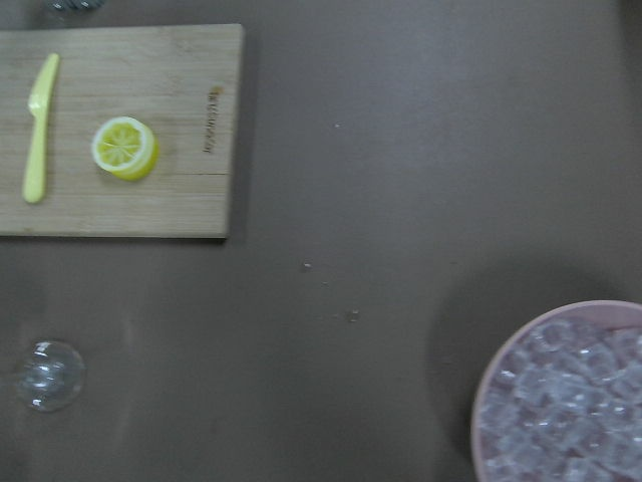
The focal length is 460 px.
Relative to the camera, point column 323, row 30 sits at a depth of 52 centimetres.
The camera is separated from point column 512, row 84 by 49 centimetres.
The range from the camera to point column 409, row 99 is 50 centimetres.
